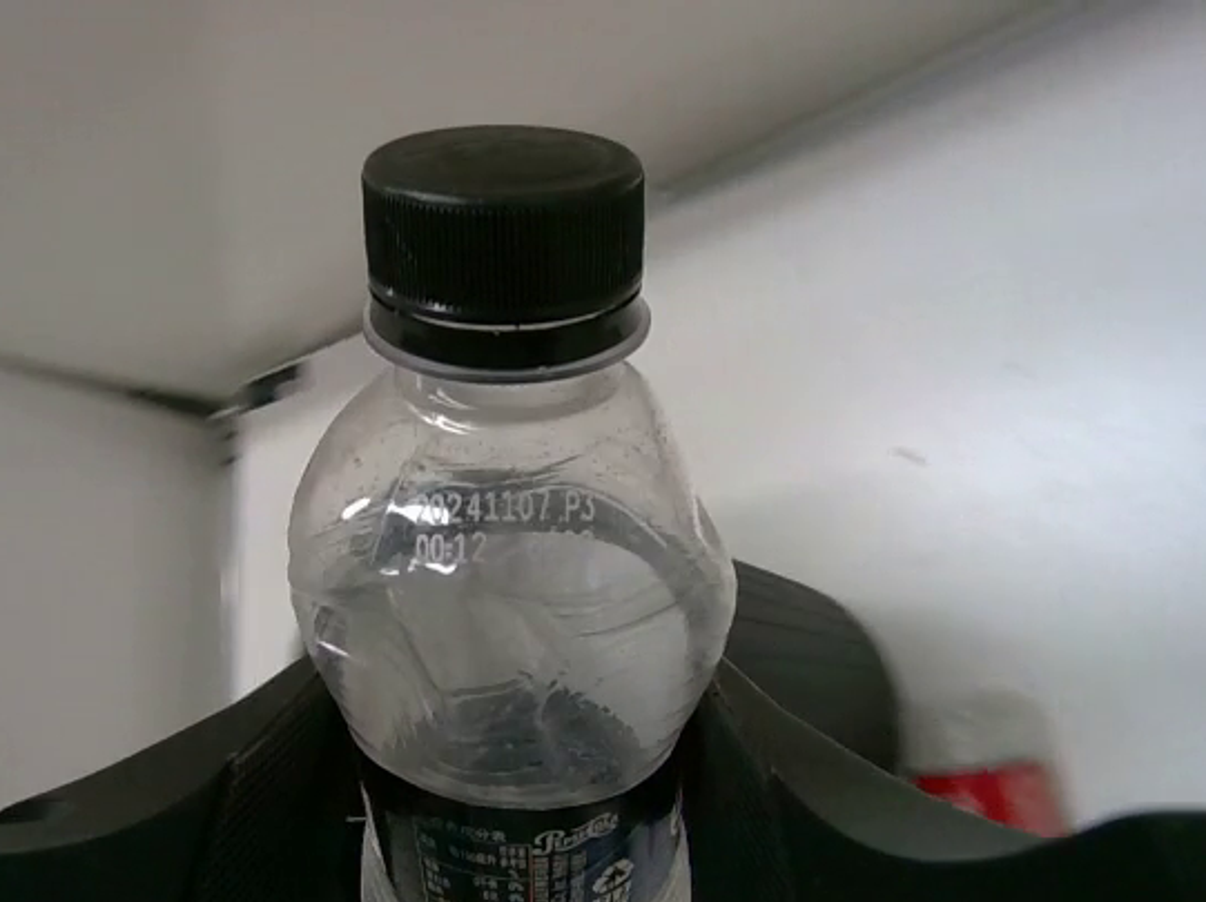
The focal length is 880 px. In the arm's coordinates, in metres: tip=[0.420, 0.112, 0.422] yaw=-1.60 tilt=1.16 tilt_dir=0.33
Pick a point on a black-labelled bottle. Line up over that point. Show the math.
Black-labelled bottle: at (511, 573)
Where the gripper would land: (1028, 671)
Error right in the image ≈ 0.039 m (measured parallel to the ground, though from here the point appears left of the landing spot)
Error up in the image ≈ 0.005 m
Image right, in the arm's axes = (cos(yaw), sin(yaw)) = (cos(-1.60), sin(-1.60)) = (-0.029, -1.000)
Image up, in the arm's axes = (-sin(yaw), cos(yaw)) = (1.000, -0.029)
Move = error right × image right + error up × image up = 0.039 × (-0.029, -1.000) + 0.005 × (1.000, -0.029) = (0.004, -0.039) m
Goal = tip + move = (0.420, 0.112) + (0.004, -0.039) = (0.424, 0.073) m
Length of the move = √(0.004² + (-0.039)²) = 0.039 m
Lined up before moving (within 0.02 m)? 0.039 ≥ 0.02, so no
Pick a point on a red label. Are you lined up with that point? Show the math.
Red label: at (1013, 796)
Where the gripper would land: (1028, 671)
Error right in the image ≈ 0.000 m
Error up in the image ≈ -0.060 m
Image right, in the arm's axes = (cos(yaw), sin(yaw)) = (cos(-1.60), sin(-1.60)) = (-0.029, -1.000)
Image up, in the arm's axes = (-sin(yaw), cos(yaw)) = (1.000, -0.029)
Move = error right × image right + error up × image up = 0.000 × (-0.029, -1.000) + (-0.060) × (1.000, -0.029) = (-0.060, 0.002) m
Goal = tip + move = (0.420, 0.112) + (-0.060, 0.002) = (0.360, 0.114) m
Length of the move = √((-0.060)² + 0.002²) = 0.060 m
Lined up (within 0.02 m)? 0.060 ≥ 0.02, so no
